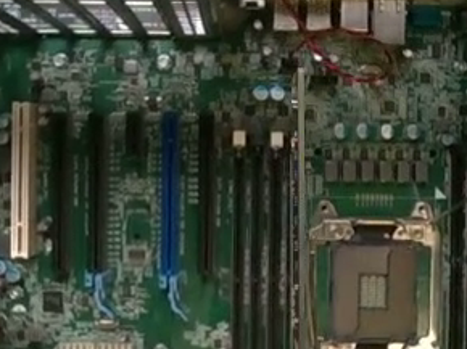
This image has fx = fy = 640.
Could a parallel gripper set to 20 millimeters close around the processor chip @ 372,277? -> No.
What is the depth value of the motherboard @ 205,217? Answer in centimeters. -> Approximately 35.9 centimeters.
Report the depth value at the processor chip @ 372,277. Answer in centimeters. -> Approximately 36.3 centimeters.
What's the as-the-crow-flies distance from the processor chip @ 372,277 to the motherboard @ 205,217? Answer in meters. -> Approximately 0.102 meters.
